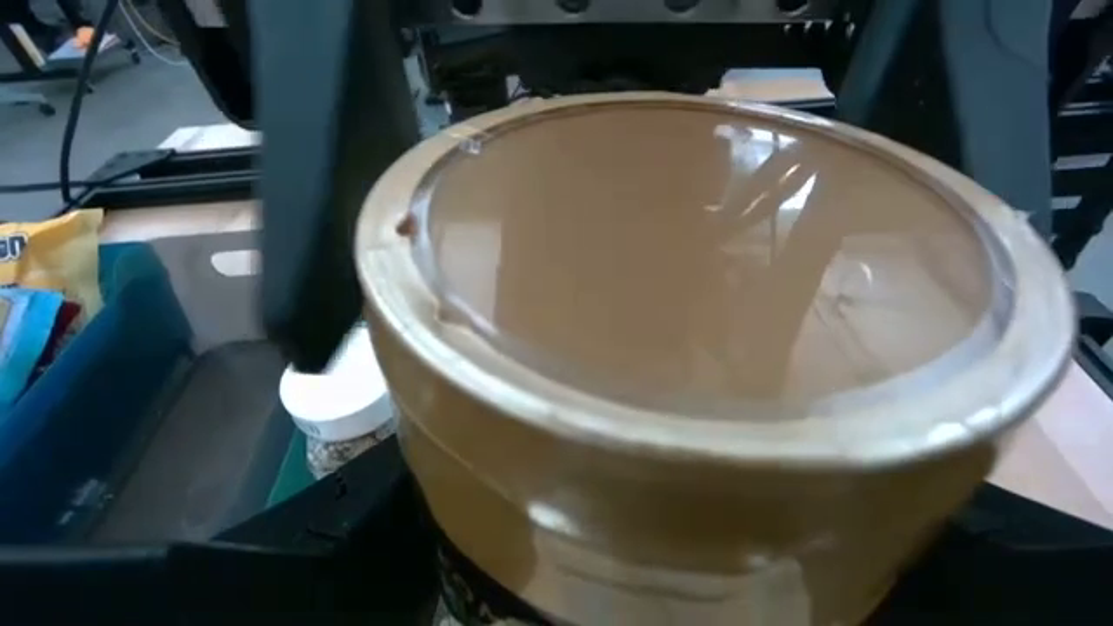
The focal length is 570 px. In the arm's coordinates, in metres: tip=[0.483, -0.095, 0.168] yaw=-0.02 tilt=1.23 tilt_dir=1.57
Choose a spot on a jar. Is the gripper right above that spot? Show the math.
Jar: pixel (604, 232)
Going straight down, the gripper lands at: (612, 417)
Offset right in the picture: about -0.002 m
Offset up in the picture: about -0.008 m, ignoring height (the point only appears above the landing spot because of the viewpoint)
Picture right, in the arm's axes = (cos(yaw), sin(yaw)) = (cos(-0.02), sin(-0.02)) = (1.000, -0.020)
Picture up, in the arm's axes = (-sin(yaw), cos(yaw)) = (0.020, 1.000)
Move = offset right * picture right + offset up * picture up = -0.002 * (1.000, -0.020) + (-0.008) * (0.020, 1.000) = (-0.002, -0.008) m
Goal = tip + move = (0.483, -0.095) + (-0.002, -0.008) = (0.481, -0.103) m
Distance to move = sqrt((-0.002)^2 + (-0.008)^2) = 0.008 m
Lined up (within 0.02 m)? 0.008 < 0.02, so yes
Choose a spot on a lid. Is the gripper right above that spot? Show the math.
Lid: pixel (727, 268)
Going straight down, the gripper lands at: (612, 417)
Offset right in the picture: about 0.014 m
Offset up in the picture: about -0.013 m, ignoring height (the point only appears above the landing spot because of the viewpoint)
Picture right, in the arm's axes = (cos(yaw), sin(yaw)) = (cos(-0.02), sin(-0.02)) = (1.000, -0.020)
Picture up, in the arm's axes = (-sin(yaw), cos(yaw)) = (0.020, 1.000)
Move = offset right * picture right + offset up * picture up = 0.014 * (1.000, -0.020) + (-0.013) * (0.020, 1.000) = (0.014, -0.013) m
Goal = tip + move = (0.483, -0.095) + (0.014, -0.013) = (0.497, -0.108) m
Distance to move = sqrt(0.014^2 + (-0.013)^2) = 0.019 m
Lined up (within 0.02 m)? 0.019 < 0.02, so yes
